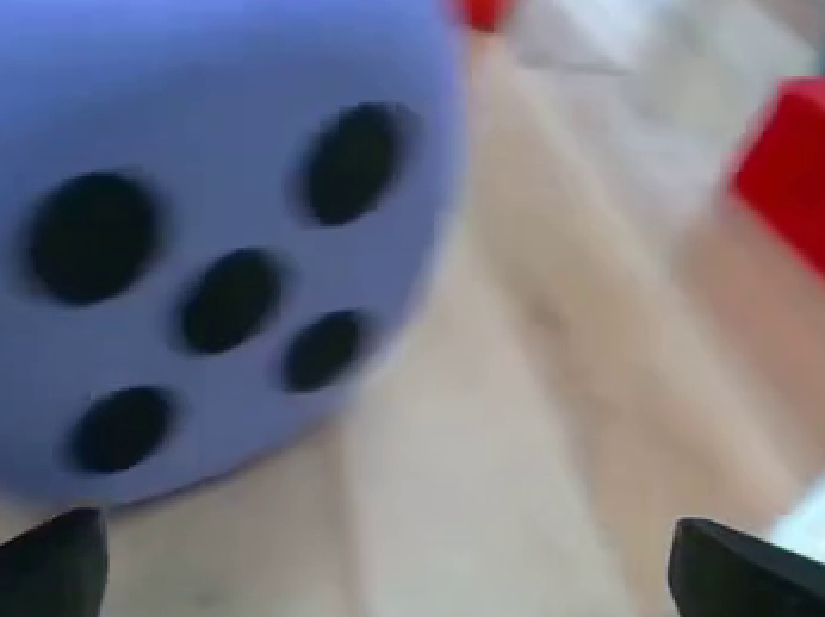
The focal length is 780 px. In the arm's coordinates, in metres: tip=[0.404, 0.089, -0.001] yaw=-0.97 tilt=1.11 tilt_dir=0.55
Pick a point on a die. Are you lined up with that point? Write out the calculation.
Die: at (132, 167)
Spot straight below the gripper: (380, 601)
Offset right in the image ≈ -0.034 m
Offset up in the image ≈ 0.007 m
Image right, in the arm's axes = (cos(yaw), sin(yaw)) = (cos(-0.97), sin(-0.97)) = (0.565, -0.825)
Image up, in the arm's axes = (-sin(yaw), cos(yaw)) = (0.825, 0.565)
Move = offset right · image right + offset up · image up = -0.034 · (0.565, -0.825) + 0.007 · (0.825, 0.565) = (-0.013, 0.032) m
New position = tip + move = (0.404, 0.089) + (-0.013, 0.032) = (0.391, 0.121) m
Distance to move = √((-0.013)² + 0.032²) = 0.035 m
Lined up (within 0.02 m)? 0.035 ≥ 0.02, so no
